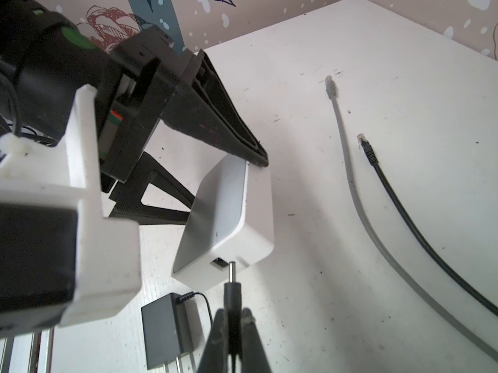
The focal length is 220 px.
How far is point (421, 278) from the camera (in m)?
0.213
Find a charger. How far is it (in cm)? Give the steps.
Location: (165, 326)
Opposite edges: (144, 339), (191, 334)
Apparent span = sqrt((191 - 144)**2 + (339 - 334)**2) = 47 px
Physical span ~ 4.1 cm
Distance from the camera = focal length * physical span / apparent span = 220 * 4.1 / 47 = 19.2 cm
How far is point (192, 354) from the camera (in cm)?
20.7
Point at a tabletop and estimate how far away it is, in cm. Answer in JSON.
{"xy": [430, 102], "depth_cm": 33.0}
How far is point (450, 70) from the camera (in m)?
0.360
